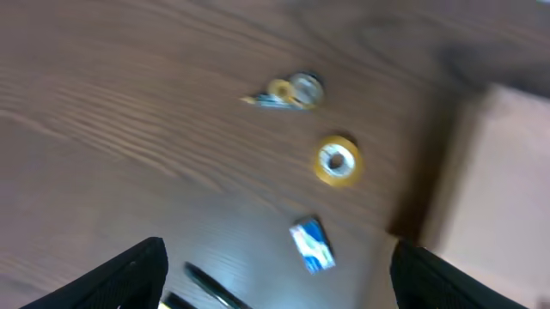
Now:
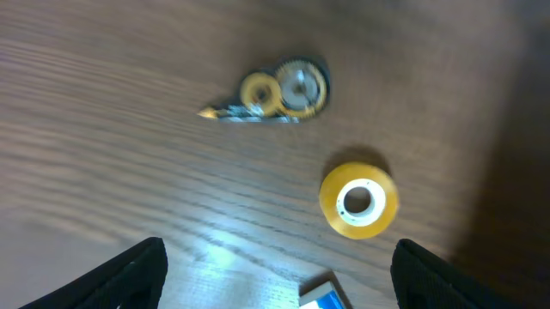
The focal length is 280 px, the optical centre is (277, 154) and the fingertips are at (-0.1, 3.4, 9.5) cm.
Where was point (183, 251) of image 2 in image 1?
[220, 187]
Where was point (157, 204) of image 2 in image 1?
[210, 155]
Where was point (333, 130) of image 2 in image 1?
[325, 118]
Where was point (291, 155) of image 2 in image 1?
[297, 131]
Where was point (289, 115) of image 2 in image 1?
[298, 105]
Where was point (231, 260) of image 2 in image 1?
[251, 197]
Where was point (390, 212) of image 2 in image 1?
[356, 170]
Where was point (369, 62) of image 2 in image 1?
[350, 80]
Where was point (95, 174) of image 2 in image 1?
[175, 132]
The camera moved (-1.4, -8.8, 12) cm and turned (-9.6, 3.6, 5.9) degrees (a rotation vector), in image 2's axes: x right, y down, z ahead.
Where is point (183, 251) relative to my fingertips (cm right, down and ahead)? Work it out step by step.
Match in image 1: (220, 187)
Lens distortion: small
Without the rotation = (220, 187) rotated by (9.6, -3.6, -5.9) degrees = (203, 147)
Parallax in y = 147 - 251 = -104 px
Pixels from centre = 147 - 154 = -7 px
Depth = (focal length * move down - pixels from centre * move ahead) / parallax = (280 * (-8.8) - (-7) * 12) / (-104) = (-2464 - (-84)) / (-104) = -2380 / (-104) = 22.9 cm
Right of the camera = (x - centre x) * depth / focal length = (183 - 277) * 22.9 / 280 = -7.7 cm
Down from the camera = (y - centre y) * depth / focal length = (251 - 154) * 22.9 / 280 = 7.9 cm
From the fingertips = (right, down, depth) - fingertips = (-7.7, 7.9, 22.9) - (-0.1, 3.4, 9.5) = (-7.6, 4.5, 13.4) cm
Would the fingertips close on that exact spot? no
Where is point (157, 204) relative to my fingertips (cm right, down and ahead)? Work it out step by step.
Match in image 1: (210, 155)
Lens distortion: small
Without the rotation = (210, 155) rotated by (9.6, -3.6, -5.9) degrees = (188, 115)
Parallax in y = 115 - 204 = -89 px
Pixels from centre = 115 - 154 = -39 px
Depth = (focal length * move down - pixels from centre * move ahead) / parallax = (280 * (-8.8) - (-39) * 12) / (-89) = (-2464 - (-468)) / (-89) = -1996 / (-89) = 22.4 cm
Right of the camera = (x - centre x) * depth / focal length = (157 - 277) * 22.4 / 280 = -9.6 cm
Down from the camera = (y - centre y) * depth / focal length = (204 - 154) * 22.4 / 280 = 4.0 cm
From the fingertips = (right, down, depth) - fingertips = (-9.6, 4.0, 22.4) - (-0.1, 3.4, 9.5) = (-9.5, 0.6, 12.9) cm
Would the fingertips close on that exact spot? no
